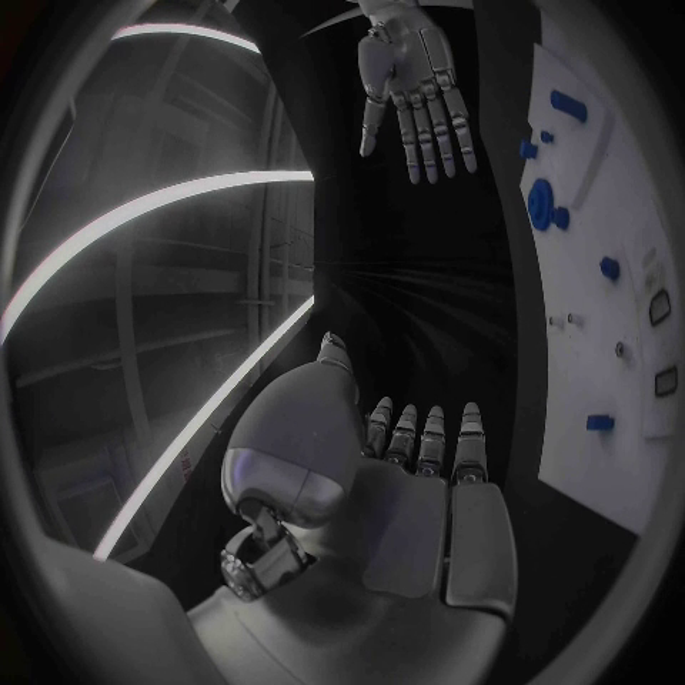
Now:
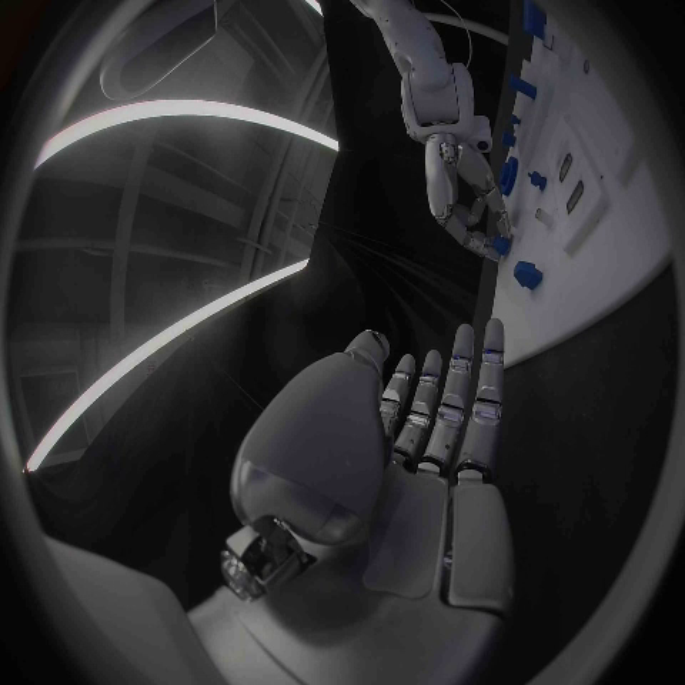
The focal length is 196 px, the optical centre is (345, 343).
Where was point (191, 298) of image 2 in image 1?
[208, 376]
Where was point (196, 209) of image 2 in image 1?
[191, 289]
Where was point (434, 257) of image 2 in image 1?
[439, 259]
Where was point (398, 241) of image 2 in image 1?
[399, 255]
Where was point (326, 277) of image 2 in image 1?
[335, 319]
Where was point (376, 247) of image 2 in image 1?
[378, 270]
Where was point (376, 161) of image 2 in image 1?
[356, 180]
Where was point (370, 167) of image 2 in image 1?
[351, 188]
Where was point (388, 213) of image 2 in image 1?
[382, 229]
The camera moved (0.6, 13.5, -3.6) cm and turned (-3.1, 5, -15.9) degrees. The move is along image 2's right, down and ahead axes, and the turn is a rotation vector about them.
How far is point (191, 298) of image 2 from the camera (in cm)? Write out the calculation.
In image 1: (208, 376)
Lens distortion: too large to triangulate
Estimated depth ≈ 168.5 cm
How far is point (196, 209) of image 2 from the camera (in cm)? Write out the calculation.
In image 1: (191, 289)
Lens distortion: too large to triangulate
Estimated depth ≈ 137.9 cm
